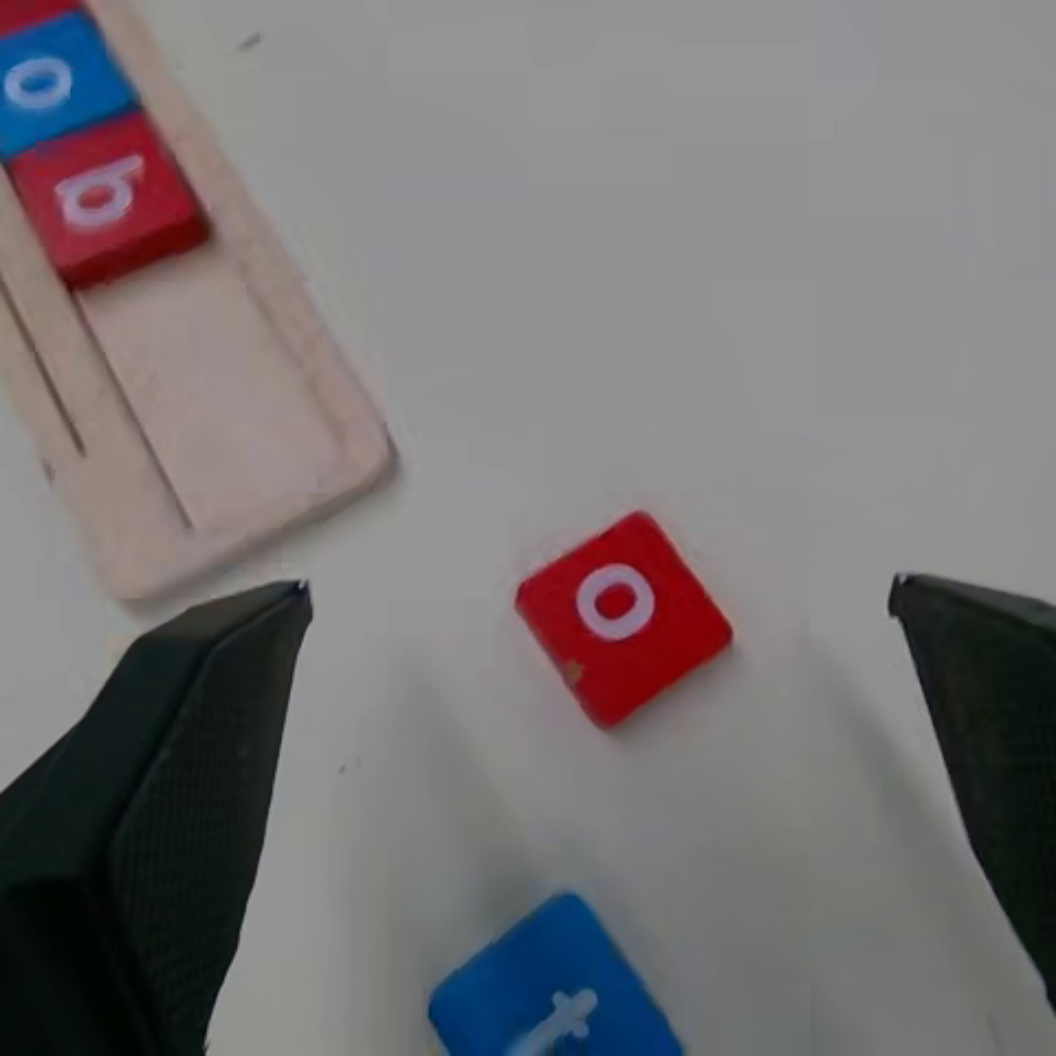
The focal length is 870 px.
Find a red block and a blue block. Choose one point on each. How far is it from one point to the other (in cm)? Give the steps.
Red block: at (623, 617), depth ≈ 17.0 cm
Blue block: at (40, 82), depth ≈ 20.6 cm
Gap in the image plane ≈ 18.4 cm
Depth gap = 20.6 - 17.0 = 3.6 cm
Total distance = sqrt(gap in the image plane^2 + depth gap^2) = sqrt(18.4^2 + 3.6^2) = 18.7 cm
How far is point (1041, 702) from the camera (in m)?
0.076
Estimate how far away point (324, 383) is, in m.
0.200
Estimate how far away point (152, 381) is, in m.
0.193
